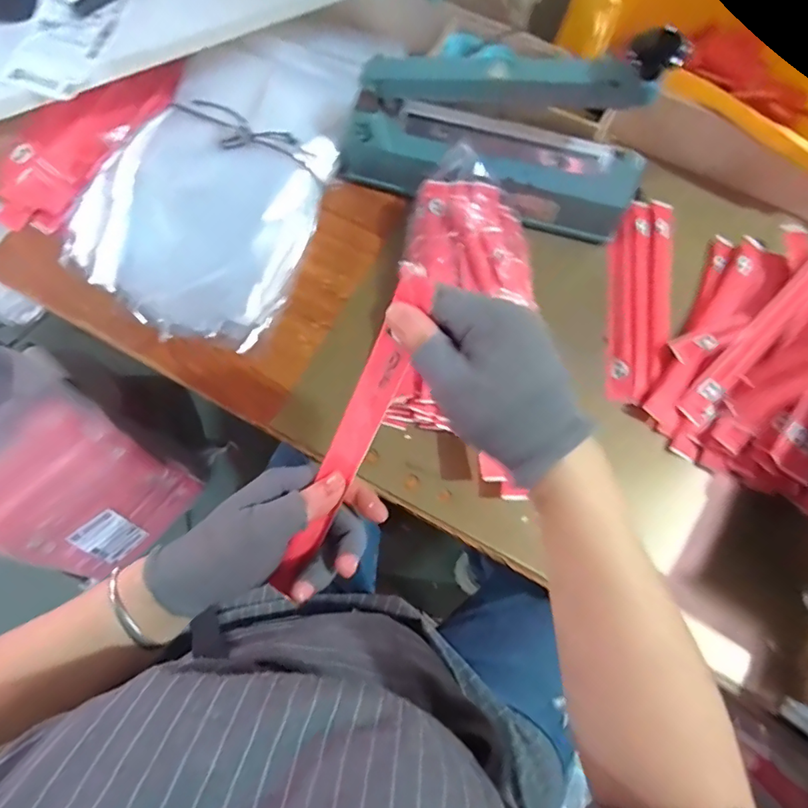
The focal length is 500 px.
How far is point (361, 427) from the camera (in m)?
0.305
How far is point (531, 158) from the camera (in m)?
0.444
